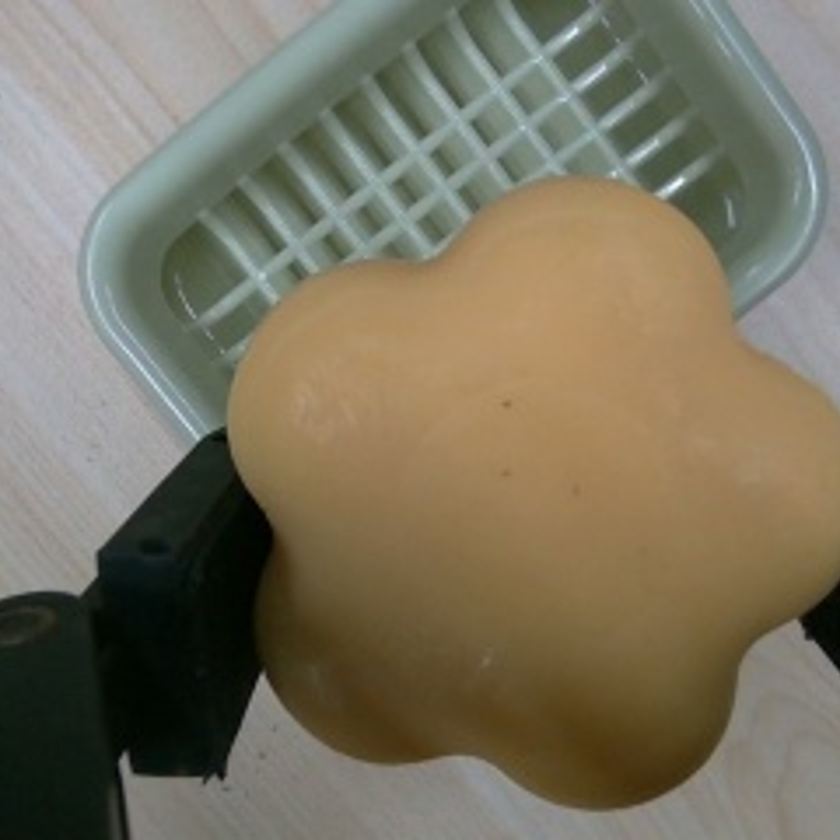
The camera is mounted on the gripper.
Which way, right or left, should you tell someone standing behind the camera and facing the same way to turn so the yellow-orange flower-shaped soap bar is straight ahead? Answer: Right.
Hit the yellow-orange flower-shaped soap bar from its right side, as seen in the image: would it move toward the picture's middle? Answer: Yes.
